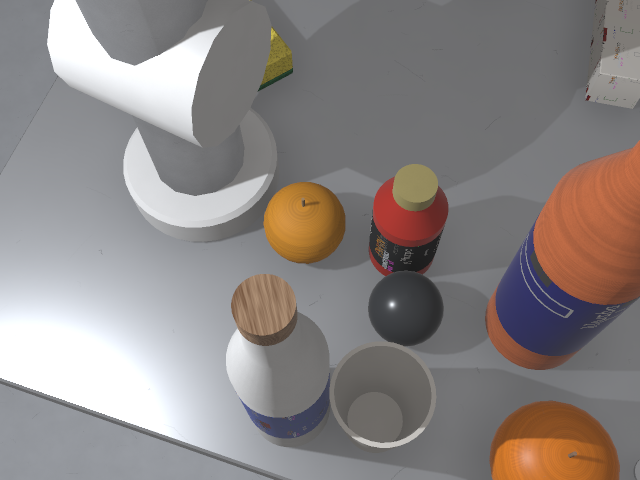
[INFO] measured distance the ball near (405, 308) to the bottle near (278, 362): 6.6 inches
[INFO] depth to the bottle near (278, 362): 14.5 inches
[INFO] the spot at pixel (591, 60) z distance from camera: 26.0 inches
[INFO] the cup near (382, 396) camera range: 21.2 inches
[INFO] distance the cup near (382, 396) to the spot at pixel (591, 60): 14.4 inches
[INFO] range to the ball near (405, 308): 20.2 inches
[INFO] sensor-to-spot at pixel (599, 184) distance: 14.4 inches
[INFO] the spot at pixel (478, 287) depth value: 22.8 inches
